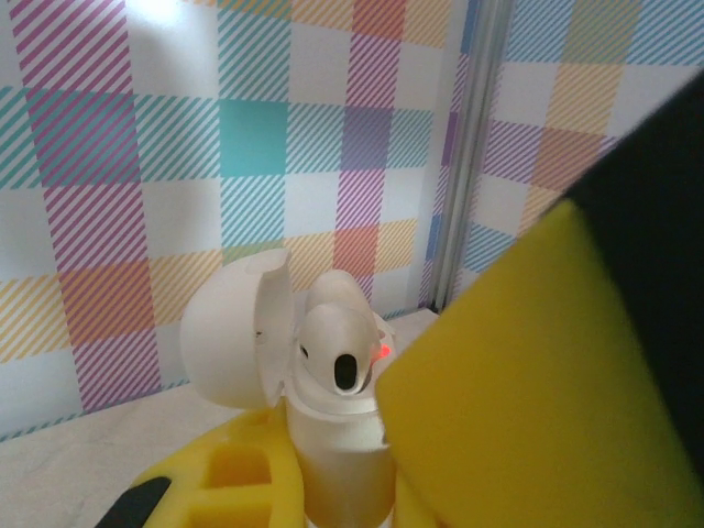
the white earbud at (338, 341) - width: 1.2 centimeters
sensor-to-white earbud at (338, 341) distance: 6.5 centimeters
